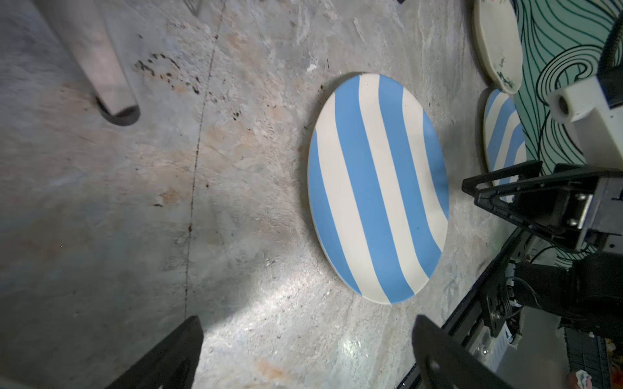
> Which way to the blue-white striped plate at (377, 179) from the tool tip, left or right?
Looks like right.
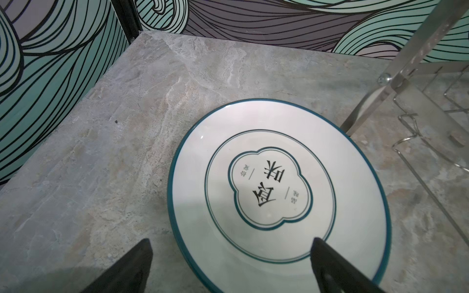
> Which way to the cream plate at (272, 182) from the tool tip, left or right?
Looks like right.
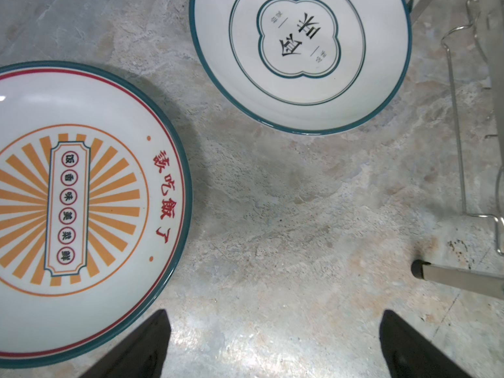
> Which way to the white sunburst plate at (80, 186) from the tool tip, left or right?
Looks like left.
